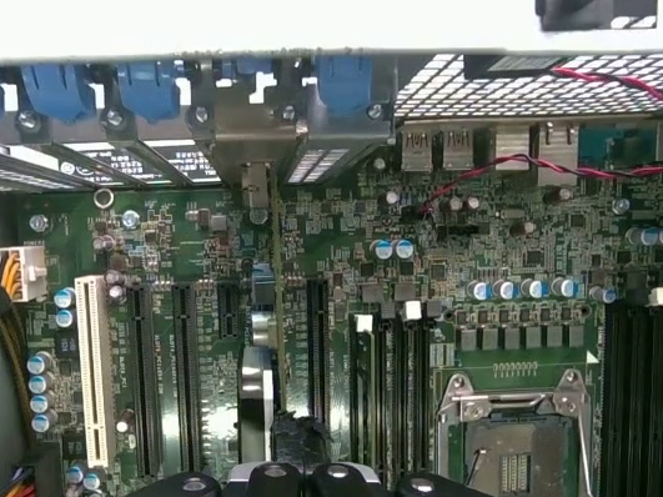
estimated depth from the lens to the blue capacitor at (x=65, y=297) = 22.0 centimeters
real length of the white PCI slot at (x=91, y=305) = 8.6 centimeters
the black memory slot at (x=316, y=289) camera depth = 22.4 centimeters
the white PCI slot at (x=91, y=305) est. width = 1.4 centimeters
